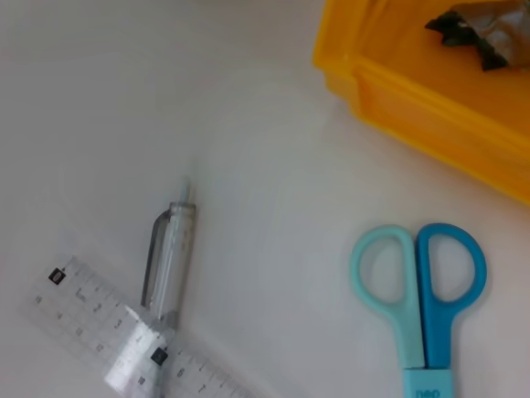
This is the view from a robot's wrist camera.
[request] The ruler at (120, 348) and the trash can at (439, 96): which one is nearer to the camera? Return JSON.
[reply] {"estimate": "trash can"}
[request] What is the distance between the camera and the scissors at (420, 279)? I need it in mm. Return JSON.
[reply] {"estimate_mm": 218}
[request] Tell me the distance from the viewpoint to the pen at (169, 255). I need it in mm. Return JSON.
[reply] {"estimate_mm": 224}
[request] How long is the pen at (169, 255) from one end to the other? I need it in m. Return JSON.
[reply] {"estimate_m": 0.05}
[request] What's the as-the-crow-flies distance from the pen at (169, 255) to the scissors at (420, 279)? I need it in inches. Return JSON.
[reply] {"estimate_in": 4}
